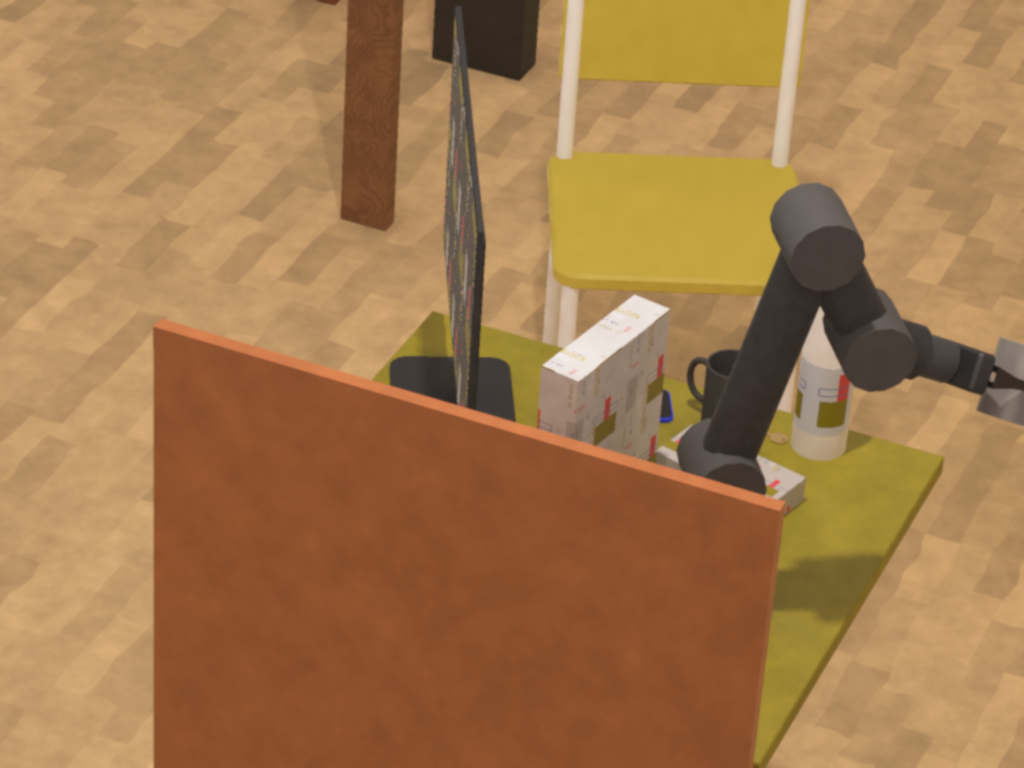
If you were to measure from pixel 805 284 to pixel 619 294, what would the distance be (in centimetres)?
241.6

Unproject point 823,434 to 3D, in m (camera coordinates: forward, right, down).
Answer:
(4.734, 0.424, 0.069)

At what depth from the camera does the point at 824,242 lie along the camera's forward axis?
4162mm

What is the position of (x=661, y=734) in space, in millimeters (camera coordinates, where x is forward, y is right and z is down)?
(4141, 178, 418)

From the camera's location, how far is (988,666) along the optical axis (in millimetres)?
5708

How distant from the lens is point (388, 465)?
4106mm

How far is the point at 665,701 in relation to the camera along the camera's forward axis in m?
4.113

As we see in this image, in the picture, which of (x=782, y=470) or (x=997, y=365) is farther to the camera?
(x=782, y=470)

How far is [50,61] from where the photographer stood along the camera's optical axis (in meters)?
7.236

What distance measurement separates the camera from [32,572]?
18.940 ft

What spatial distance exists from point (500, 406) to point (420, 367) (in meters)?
0.143

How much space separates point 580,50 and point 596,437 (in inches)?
65.29

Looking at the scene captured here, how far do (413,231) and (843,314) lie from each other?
2.587m

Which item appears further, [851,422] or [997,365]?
[851,422]

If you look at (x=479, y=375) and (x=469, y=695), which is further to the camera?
(x=479, y=375)

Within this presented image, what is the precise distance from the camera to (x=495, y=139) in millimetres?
7069

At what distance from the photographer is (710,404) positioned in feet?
15.640
